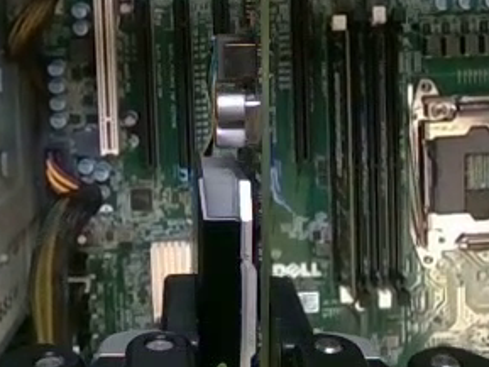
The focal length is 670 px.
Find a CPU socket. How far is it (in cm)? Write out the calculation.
Position in the image: (479, 147)
Edge pixels: (479, 95), (484, 247)
Apparent size = √((484 − 479)² + (247 − 95)²) = 152 px
Actual size ≈ 8.2 cm
Depth = focal length × actual size ÷ apparent size = 670 × 8.2 ÷ 152 = 36.1 cm
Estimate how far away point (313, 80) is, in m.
0.356
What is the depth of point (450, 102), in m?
0.353
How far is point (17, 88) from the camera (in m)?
0.327
